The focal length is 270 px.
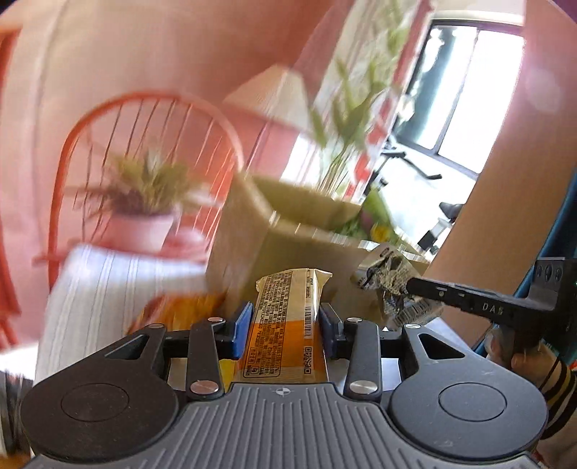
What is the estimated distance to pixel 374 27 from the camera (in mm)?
543

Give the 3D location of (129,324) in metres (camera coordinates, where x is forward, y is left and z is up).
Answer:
(0.333, 0.223, -0.118)

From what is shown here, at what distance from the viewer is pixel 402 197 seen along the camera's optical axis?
1.63 m

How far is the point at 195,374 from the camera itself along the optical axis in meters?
0.06

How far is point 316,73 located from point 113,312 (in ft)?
2.11

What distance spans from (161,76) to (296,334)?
0.47 metres

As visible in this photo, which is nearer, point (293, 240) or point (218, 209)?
point (293, 240)

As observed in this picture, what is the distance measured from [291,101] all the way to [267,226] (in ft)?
1.38

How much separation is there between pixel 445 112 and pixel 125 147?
1988 millimetres

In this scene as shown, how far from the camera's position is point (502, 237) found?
1.979 feet

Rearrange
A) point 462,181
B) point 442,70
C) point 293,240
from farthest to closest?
point 442,70 > point 462,181 > point 293,240

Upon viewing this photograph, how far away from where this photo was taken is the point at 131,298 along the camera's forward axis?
14.86 inches

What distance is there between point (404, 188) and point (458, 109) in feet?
2.47

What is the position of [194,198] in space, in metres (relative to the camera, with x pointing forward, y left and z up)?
(0.559, 0.193, 0.095)

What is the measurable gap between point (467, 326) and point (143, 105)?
98.9 centimetres

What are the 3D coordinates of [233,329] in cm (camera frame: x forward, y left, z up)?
(9.8, 1.9, -3.3)

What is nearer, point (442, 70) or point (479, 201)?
point (479, 201)

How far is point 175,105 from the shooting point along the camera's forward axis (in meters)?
0.42

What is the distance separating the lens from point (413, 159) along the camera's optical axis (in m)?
1.57

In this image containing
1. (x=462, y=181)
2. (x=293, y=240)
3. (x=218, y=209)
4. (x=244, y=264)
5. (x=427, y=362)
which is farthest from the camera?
(x=462, y=181)

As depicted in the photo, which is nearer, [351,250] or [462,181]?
[351,250]

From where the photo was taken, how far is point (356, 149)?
0.79 metres

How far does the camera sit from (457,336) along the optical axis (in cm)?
63.3
